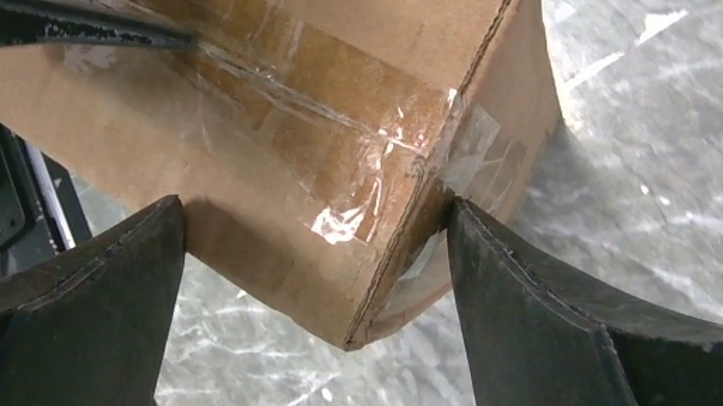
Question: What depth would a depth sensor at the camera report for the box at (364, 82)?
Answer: 13 centimeters

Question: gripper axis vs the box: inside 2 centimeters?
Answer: no

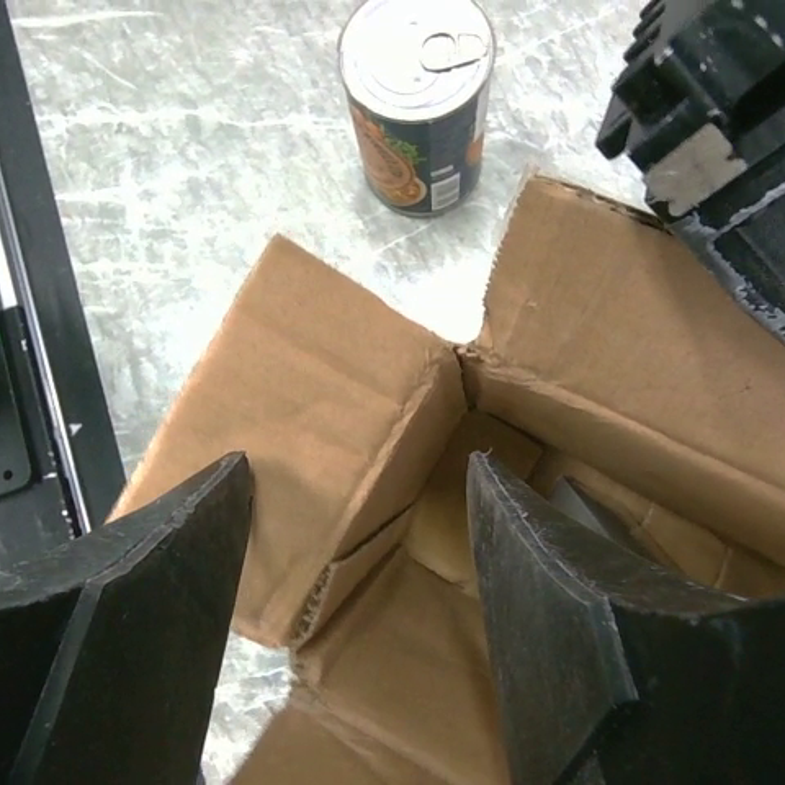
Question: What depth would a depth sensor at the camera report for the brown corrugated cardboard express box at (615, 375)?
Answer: 15 centimeters

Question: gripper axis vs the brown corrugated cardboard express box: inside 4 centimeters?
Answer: no

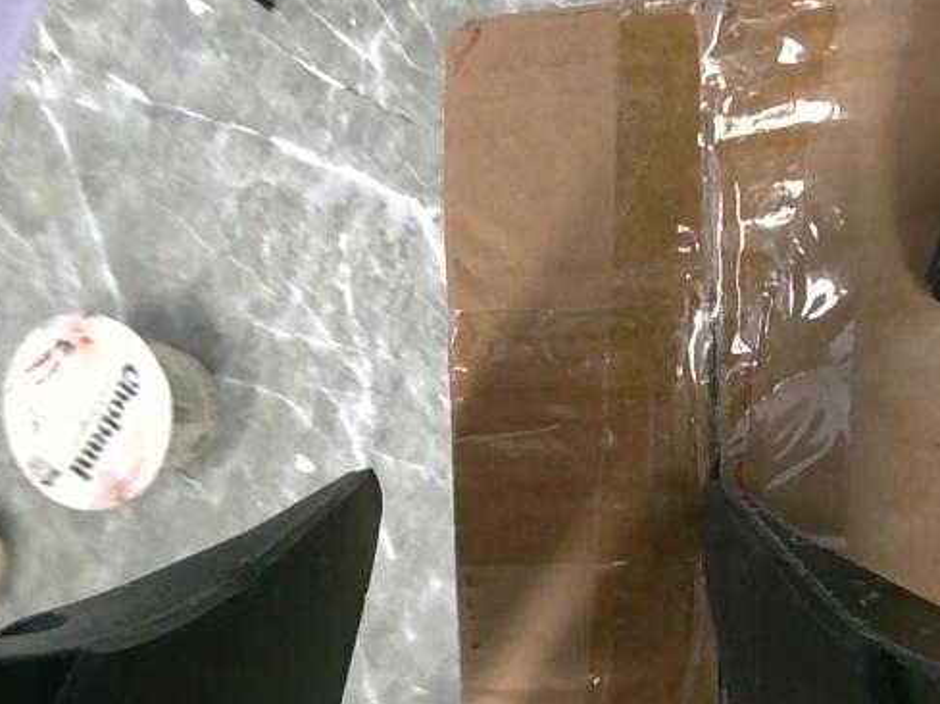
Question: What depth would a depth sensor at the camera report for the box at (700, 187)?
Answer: 14 centimeters

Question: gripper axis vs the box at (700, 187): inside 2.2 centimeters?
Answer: no

